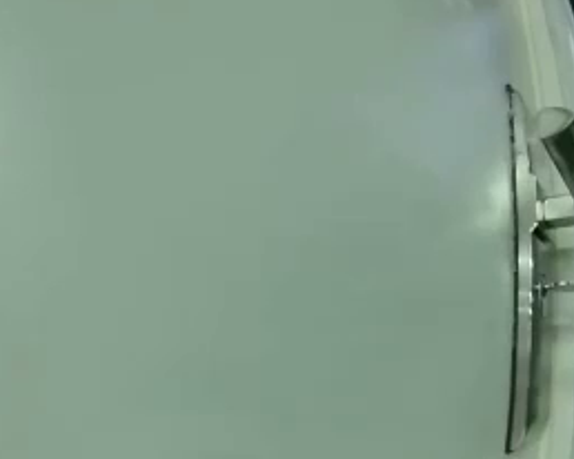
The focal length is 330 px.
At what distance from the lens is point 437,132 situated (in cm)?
19.1

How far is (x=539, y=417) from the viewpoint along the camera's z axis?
19.3 cm

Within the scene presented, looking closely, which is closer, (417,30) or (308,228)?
(308,228)

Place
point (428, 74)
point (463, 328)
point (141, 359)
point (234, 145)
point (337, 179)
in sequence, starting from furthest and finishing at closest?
point (428, 74)
point (463, 328)
point (337, 179)
point (234, 145)
point (141, 359)

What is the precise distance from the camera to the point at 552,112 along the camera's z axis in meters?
0.148

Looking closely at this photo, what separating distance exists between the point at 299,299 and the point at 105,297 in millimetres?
62

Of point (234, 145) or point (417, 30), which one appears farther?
point (417, 30)

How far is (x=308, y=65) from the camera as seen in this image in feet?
0.480

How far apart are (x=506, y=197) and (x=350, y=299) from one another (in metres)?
0.185

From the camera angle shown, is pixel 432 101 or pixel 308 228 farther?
pixel 432 101

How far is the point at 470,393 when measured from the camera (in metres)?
0.163

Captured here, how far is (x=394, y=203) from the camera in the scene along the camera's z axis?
158 mm

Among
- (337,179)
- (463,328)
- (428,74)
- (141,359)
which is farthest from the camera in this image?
(428,74)

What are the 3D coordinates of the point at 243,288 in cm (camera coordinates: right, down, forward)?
(-1.4, 1.9, 11.2)

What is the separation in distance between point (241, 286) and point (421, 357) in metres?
0.098

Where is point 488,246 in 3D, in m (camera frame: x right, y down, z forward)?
(0.135, 0.007, 0.202)

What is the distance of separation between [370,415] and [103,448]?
0.328 ft

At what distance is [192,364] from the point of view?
3.86 inches

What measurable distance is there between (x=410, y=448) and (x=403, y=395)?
0.095 ft

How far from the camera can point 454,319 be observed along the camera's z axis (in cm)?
16.8

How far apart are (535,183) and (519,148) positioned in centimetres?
3.8

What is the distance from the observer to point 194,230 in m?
0.108

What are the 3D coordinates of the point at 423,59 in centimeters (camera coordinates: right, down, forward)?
(7.9, -11.3, 19.9)
